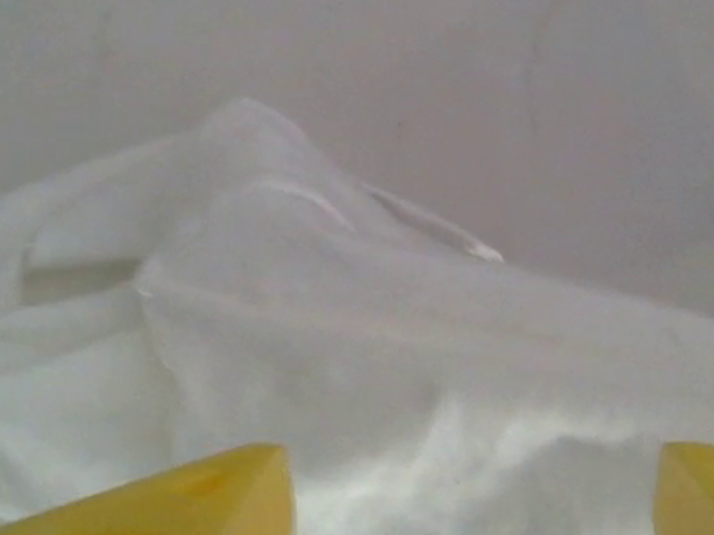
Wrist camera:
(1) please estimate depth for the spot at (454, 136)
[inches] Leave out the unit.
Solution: 18.3
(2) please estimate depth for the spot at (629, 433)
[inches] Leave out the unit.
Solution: 6.6
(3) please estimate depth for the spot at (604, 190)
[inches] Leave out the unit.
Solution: 20.1
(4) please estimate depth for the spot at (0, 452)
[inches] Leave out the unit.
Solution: 11.8
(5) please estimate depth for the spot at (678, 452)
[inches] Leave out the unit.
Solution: 3.3
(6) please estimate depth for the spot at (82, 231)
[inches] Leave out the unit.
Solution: 12.9
